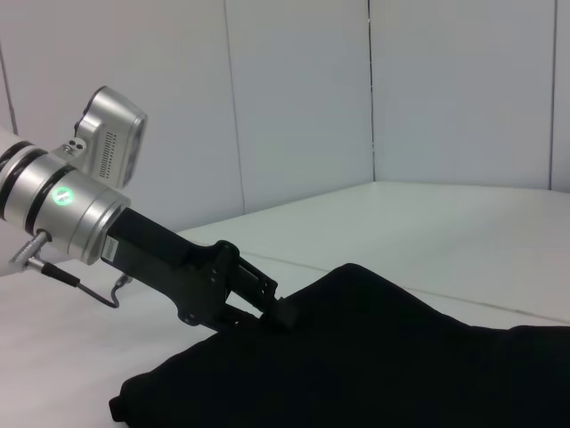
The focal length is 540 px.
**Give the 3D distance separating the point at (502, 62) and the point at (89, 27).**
28.9 inches.

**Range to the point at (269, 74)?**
41.0 inches.

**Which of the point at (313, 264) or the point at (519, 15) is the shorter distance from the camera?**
The point at (313, 264).

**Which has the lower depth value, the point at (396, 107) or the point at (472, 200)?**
The point at (472, 200).

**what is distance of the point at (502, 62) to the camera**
40.5 inches.

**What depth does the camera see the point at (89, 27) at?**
31.6 inches.

